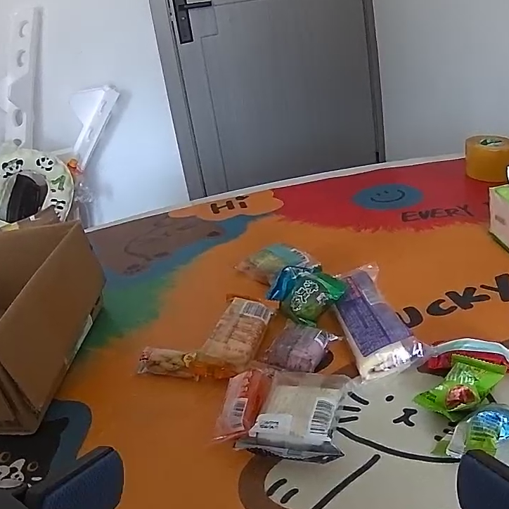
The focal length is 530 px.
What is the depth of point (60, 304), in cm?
41.6
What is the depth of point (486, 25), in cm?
111.3
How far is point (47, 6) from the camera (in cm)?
151.1
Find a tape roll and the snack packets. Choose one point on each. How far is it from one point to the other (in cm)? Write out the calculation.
Tape roll: at (491, 156), depth ≈ 64.6 cm
Snack packets: at (306, 349), depth ≈ 38.8 cm
Difference in the image plane ≈ 36.0 cm
Depth difference = 64.6 − 38.8 = 25.8 cm
Total distance = √(difference in the image plane² + depth difference²) = √(36.0² + 25.8²) = 44.3 cm
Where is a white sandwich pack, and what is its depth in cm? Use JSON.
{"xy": [297, 415], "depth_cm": 32.4}
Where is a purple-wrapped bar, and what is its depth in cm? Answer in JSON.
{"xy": [371, 321], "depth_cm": 39.4}
